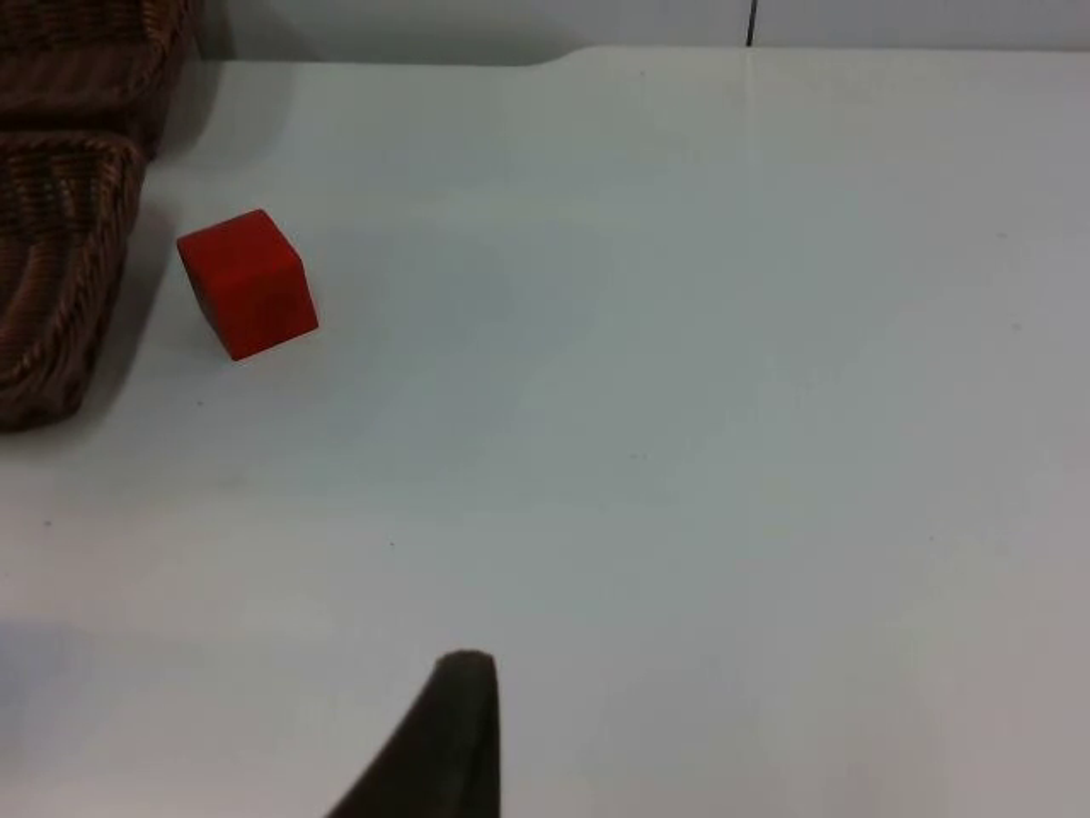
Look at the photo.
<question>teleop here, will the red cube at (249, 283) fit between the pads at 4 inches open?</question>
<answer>Yes.</answer>
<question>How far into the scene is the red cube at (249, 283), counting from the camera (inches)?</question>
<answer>20.3 inches.</answer>
